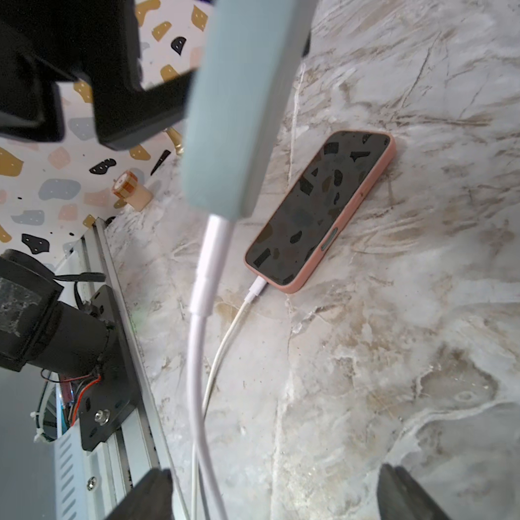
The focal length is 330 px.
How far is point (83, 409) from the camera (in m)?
0.332
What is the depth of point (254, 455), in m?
0.219
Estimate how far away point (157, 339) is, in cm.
33.5
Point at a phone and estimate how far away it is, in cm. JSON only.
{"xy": [322, 200], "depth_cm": 27.7}
